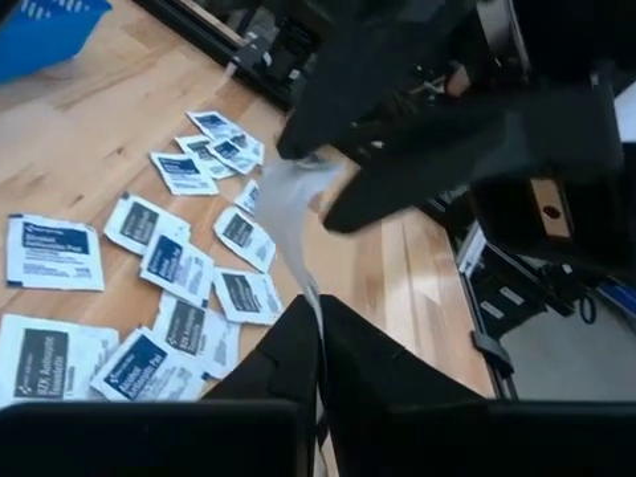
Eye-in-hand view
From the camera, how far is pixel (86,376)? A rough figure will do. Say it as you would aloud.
twenty centimetres
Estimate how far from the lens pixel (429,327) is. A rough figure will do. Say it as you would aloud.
forty-five centimetres
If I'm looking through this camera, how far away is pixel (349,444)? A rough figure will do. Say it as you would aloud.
eight centimetres
